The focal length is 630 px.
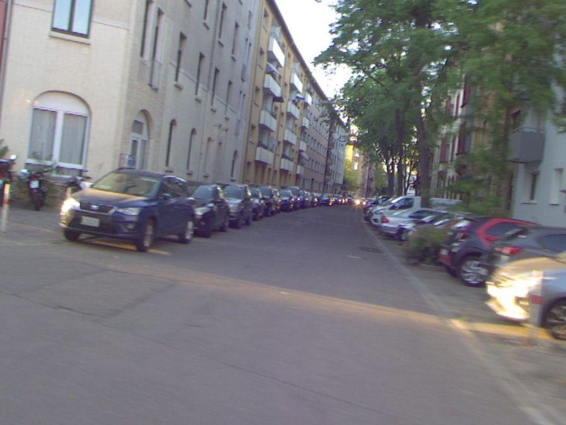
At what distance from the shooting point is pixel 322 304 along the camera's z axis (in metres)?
9.26

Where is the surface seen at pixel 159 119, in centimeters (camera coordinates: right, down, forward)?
(-472, -344, 2398)

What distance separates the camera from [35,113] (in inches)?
760

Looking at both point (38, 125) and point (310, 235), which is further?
point (310, 235)

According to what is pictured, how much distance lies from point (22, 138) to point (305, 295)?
12611mm

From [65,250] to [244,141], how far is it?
110 feet

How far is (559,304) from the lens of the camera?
27.8 feet

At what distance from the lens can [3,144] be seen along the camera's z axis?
61.2ft

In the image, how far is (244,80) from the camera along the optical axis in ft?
136

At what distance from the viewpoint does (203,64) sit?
102 feet

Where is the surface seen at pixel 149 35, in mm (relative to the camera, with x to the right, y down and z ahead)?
(-4742, -6038, 22130)

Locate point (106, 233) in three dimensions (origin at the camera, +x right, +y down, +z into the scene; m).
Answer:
(-3.30, 0.37, 11.83)

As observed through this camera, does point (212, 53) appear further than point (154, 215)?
Yes

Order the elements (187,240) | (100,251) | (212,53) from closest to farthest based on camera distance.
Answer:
1. (100,251)
2. (187,240)
3. (212,53)

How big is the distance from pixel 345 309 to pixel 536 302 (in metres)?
2.62

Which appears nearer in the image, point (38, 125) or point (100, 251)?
point (100, 251)

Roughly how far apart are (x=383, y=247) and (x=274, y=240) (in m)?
4.82

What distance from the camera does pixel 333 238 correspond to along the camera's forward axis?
24.1 metres

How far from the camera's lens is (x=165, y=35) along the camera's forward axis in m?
23.7

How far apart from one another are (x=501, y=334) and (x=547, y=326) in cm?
60

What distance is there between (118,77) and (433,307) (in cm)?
1364

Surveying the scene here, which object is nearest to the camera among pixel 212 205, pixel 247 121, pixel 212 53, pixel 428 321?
pixel 428 321

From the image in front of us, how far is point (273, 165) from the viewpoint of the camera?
57659 mm
